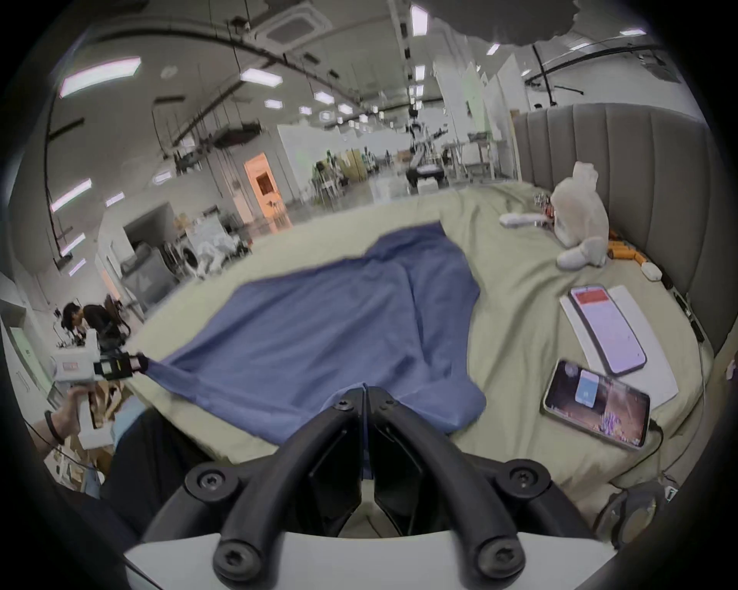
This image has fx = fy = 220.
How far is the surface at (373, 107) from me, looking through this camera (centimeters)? 522.1 cm
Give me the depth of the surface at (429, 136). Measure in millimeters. 3115 mm
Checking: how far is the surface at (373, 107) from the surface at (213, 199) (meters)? 6.274 m
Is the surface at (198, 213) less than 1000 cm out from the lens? yes
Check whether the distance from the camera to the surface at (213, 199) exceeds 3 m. yes
